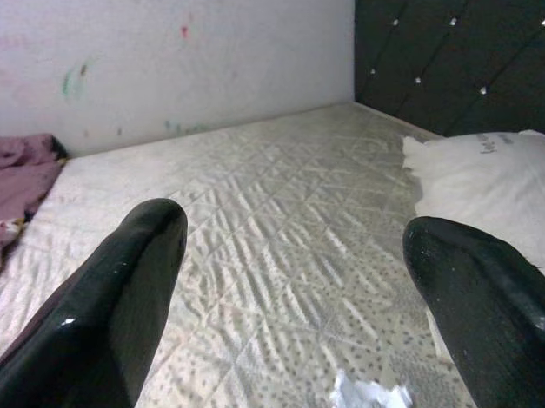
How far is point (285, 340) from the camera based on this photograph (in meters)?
0.53

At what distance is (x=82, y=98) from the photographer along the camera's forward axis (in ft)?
4.07

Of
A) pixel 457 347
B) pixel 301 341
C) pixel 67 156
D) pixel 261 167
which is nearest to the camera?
pixel 457 347

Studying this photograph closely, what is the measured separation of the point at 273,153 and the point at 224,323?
68.5 centimetres

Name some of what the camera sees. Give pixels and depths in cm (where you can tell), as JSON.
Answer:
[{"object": "marked white wall", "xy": [169, 56]}, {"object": "paper", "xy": [369, 397], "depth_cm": 42.5}, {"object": "purple cloth", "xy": [23, 168], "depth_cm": 114.7}]

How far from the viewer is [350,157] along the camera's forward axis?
3.494 feet

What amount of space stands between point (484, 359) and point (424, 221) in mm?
34

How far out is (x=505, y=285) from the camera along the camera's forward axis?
0.06 metres

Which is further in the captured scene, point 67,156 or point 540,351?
point 67,156

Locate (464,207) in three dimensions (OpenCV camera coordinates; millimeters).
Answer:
(307, 6, 558)

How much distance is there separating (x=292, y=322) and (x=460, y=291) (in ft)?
1.66

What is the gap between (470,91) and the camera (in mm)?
980

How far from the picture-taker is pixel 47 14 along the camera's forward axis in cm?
111.3

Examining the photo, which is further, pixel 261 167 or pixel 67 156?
pixel 67 156

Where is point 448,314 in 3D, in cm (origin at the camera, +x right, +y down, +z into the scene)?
(4.2, 2.6, 8.3)

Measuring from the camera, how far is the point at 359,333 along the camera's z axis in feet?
1.72

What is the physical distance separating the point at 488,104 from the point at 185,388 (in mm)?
987

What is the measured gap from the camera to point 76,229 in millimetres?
866
